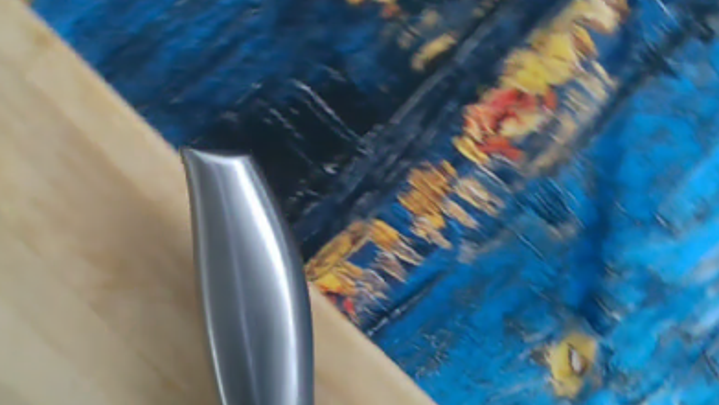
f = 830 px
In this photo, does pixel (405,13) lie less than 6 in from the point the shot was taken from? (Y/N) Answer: N
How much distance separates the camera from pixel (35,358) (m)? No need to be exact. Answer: 0.28
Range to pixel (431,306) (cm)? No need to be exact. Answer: 31
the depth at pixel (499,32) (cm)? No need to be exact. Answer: 31
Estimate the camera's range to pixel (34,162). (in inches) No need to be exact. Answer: 11
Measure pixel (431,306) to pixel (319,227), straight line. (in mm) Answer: 50
